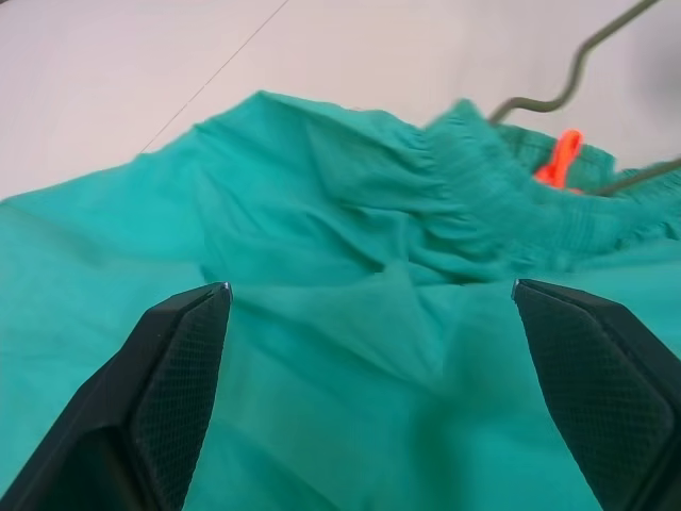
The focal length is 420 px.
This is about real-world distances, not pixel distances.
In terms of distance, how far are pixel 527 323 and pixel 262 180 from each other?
0.436 feet

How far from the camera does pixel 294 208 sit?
0.181 m

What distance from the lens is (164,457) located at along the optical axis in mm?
66

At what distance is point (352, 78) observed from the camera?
269mm

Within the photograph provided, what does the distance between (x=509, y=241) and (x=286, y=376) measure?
90mm

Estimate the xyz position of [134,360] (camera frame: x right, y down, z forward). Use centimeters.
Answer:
(-3.2, 1.6, 6.5)

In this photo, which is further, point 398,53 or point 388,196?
point 398,53

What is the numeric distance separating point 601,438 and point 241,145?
0.180 m

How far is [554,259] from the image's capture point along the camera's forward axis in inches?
5.88

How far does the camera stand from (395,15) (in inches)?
12.20

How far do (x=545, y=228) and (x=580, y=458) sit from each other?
0.097 meters

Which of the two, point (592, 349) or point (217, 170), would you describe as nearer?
point (592, 349)

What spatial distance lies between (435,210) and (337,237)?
4.1cm

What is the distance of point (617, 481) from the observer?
0.222ft

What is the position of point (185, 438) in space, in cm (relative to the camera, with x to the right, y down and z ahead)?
(-2.8, 3.2, 7.4)

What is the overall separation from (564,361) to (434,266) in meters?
0.075

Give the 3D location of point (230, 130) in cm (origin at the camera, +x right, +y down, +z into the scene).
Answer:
(-5.4, -6.2, 20.3)

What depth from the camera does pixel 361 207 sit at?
0.567 ft

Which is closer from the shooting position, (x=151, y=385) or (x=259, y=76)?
(x=151, y=385)

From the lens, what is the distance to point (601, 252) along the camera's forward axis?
0.512ft

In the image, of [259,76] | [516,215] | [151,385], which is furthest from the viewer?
[259,76]

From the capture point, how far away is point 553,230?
0.156 m

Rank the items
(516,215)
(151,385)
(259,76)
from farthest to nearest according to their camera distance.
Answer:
(259,76)
(516,215)
(151,385)
